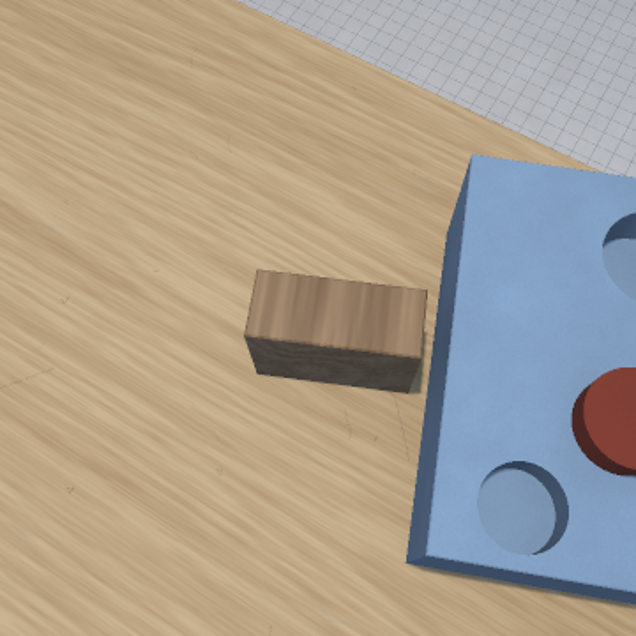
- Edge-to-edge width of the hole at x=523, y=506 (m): 0.031 m
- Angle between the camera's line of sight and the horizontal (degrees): 68°
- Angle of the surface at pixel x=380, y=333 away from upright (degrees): 90°
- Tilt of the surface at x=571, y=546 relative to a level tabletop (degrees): 1°
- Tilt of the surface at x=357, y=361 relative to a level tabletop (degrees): 90°
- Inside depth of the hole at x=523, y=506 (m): 0.016 m
